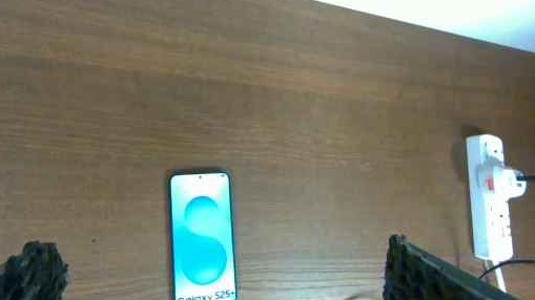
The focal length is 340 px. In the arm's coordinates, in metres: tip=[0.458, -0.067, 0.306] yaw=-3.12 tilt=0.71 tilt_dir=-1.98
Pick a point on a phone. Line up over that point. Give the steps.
Phone: at (201, 209)
Going straight down, the gripper lands at: (130, 216)
Error right in the picture ≈ 0.081 m
Error up in the picture ≈ 0.008 m
Picture right, in the arm's axes = (cos(yaw), sin(yaw)) = (cos(-3.12), sin(-3.12)) = (-1.000, -0.022)
Picture up, in the arm's axes = (-sin(yaw), cos(yaw)) = (0.022, -1.000)
Move = error right × picture right + error up × picture up = 0.081 × (-1.000, -0.022) + 0.008 × (0.022, -1.000) = (-0.081, -0.010) m
Target = tip + move = (0.458, -0.067) + (-0.081, -0.010) = (0.377, -0.077) m
Length of the move = √((-0.081)² + (-0.010)²) = 0.082 m
Lined up before the move (within 0.02 m)? 0.082 ≥ 0.02, so no
